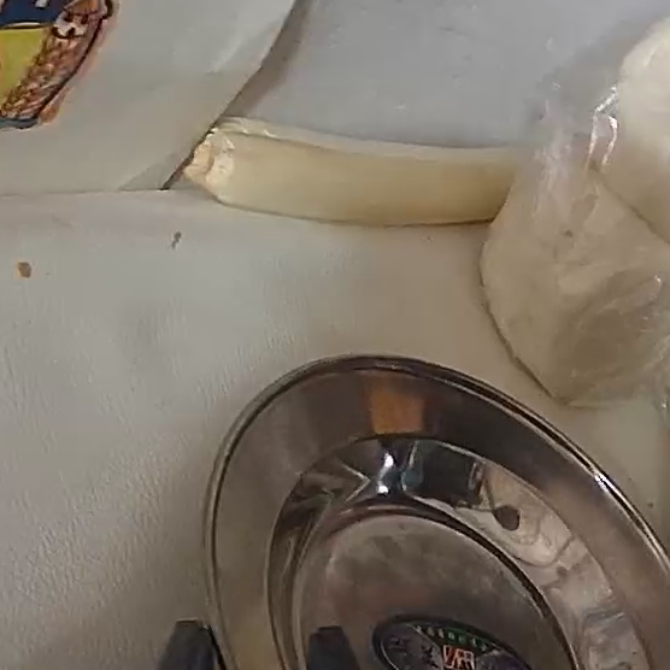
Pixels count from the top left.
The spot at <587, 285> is 4.2 centimetres above the work surface.
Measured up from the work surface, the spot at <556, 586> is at 1.6 centimetres.
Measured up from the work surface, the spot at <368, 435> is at 1.5 centimetres.
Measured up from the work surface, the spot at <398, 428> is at 1.8 centimetres.
